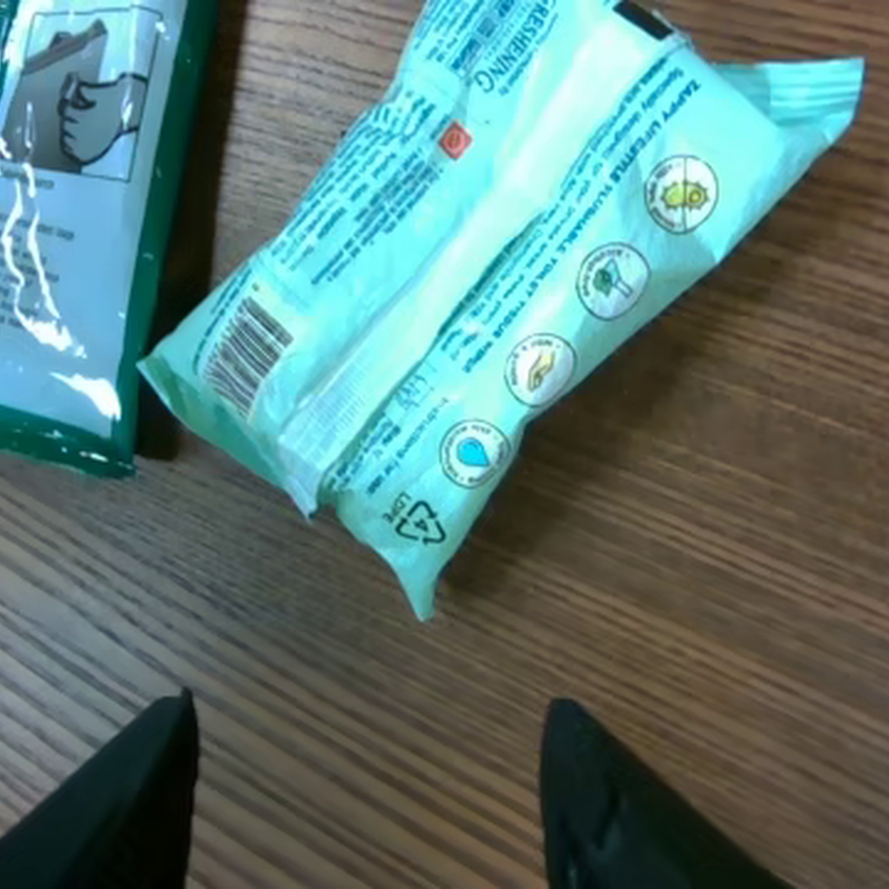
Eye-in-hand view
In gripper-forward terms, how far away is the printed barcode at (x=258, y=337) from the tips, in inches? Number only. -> 3.2
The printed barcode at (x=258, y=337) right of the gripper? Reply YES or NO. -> NO
